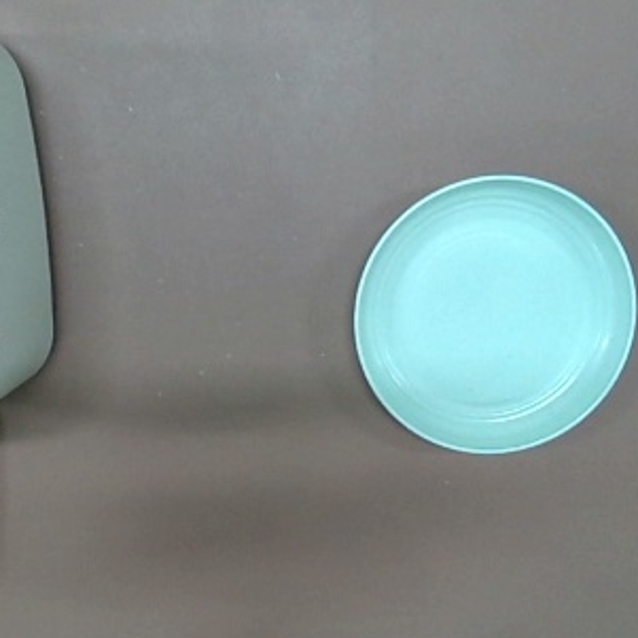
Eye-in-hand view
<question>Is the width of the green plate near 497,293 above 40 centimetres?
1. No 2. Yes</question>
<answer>1</answer>
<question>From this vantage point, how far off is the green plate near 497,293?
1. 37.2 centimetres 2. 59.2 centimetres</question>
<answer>2</answer>
